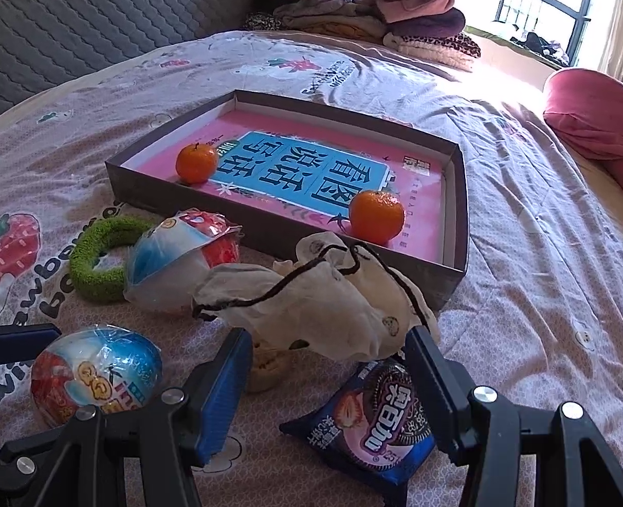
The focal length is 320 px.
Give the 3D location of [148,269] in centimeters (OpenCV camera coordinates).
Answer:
(-7.6, 0.8, 13.3)

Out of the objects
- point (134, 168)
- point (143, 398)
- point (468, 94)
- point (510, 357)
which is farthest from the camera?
point (468, 94)

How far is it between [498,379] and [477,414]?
11.4cm

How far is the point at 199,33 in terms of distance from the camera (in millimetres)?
900

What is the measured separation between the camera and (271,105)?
37.9cm

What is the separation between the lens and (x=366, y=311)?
0.362 ft

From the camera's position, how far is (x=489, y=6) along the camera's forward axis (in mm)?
2017

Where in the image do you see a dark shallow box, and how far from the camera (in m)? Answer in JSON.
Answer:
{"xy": [283, 234], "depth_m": 0.202}

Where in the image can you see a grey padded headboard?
(52,10)

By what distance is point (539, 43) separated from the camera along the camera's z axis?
1.812 metres

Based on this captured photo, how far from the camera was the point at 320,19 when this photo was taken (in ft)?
3.370

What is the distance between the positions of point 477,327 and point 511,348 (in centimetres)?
2.9

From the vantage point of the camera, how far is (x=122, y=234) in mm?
201

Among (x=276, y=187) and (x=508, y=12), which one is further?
(x=508, y=12)

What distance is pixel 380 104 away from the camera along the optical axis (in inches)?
18.35

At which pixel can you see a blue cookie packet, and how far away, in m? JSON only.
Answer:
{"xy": [376, 422], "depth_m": 0.120}

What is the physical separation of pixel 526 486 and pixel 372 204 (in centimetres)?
20.5

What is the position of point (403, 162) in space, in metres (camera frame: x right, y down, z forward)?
(0.101, -0.101, 0.328)

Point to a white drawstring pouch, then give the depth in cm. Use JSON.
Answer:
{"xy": [324, 303], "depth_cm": 10.9}

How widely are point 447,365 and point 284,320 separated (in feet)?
0.193

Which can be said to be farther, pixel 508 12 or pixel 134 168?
pixel 508 12
